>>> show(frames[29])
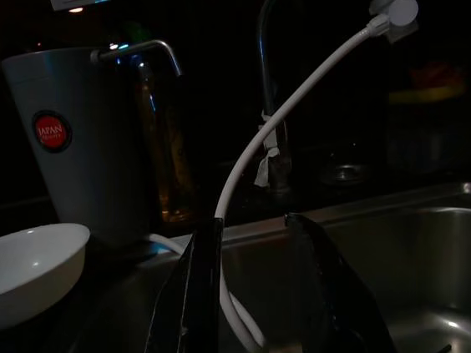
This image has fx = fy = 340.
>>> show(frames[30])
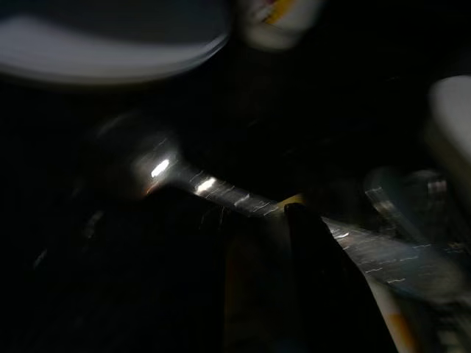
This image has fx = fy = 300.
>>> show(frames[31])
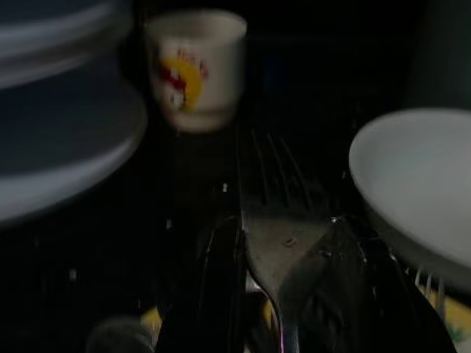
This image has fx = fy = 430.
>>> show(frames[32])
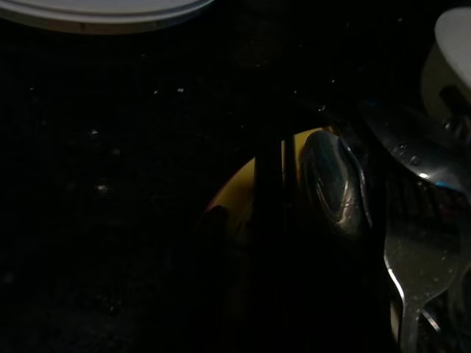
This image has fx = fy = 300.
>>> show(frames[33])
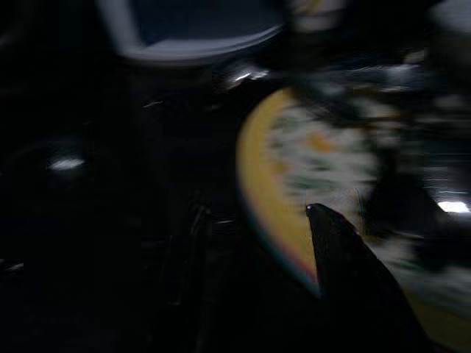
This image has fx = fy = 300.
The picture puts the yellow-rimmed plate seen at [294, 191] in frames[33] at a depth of 6 in.
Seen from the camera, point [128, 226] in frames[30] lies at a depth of 5 in.
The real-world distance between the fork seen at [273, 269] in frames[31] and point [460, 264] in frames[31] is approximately 5 in.
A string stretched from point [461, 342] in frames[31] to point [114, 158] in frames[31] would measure 9 in.
